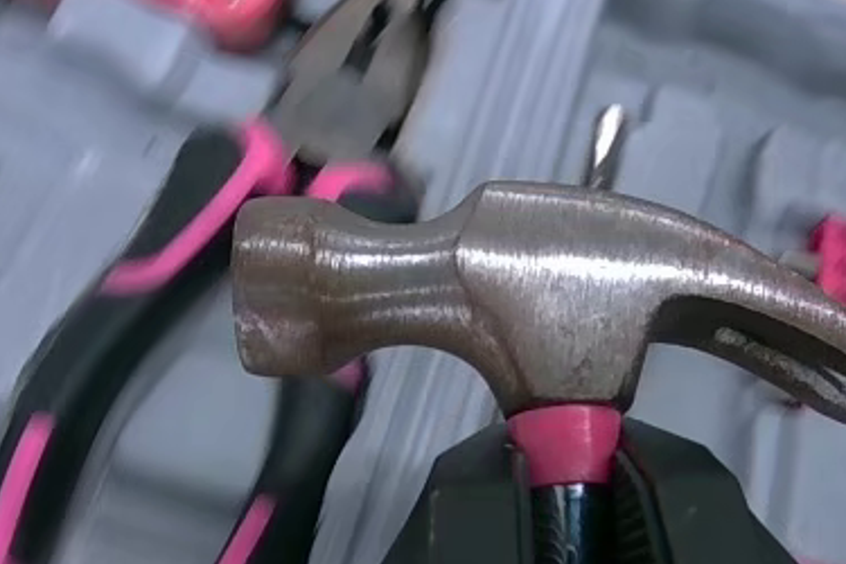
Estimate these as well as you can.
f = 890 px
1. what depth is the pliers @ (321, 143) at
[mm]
That's 187 mm.
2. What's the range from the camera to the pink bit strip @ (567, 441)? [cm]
It's roughly 9.2 cm from the lens.
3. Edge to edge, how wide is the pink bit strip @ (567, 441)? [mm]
10 mm
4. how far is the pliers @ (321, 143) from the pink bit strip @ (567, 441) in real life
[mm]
Somewhere around 119 mm.
